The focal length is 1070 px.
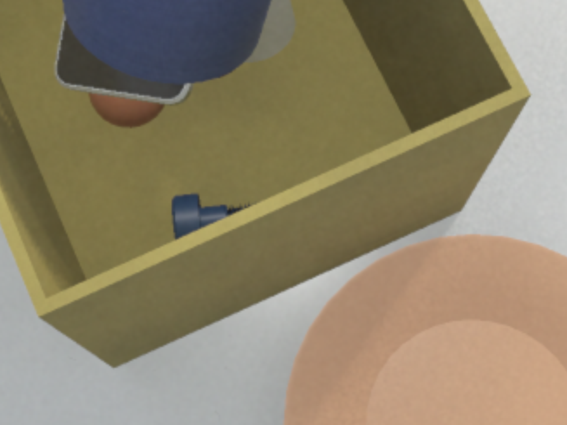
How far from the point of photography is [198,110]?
1.914 ft

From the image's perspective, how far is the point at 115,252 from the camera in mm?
564

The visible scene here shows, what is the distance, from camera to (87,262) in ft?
1.846

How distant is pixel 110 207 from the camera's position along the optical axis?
570 millimetres

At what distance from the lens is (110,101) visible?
1.793 ft

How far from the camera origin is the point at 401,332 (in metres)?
0.549
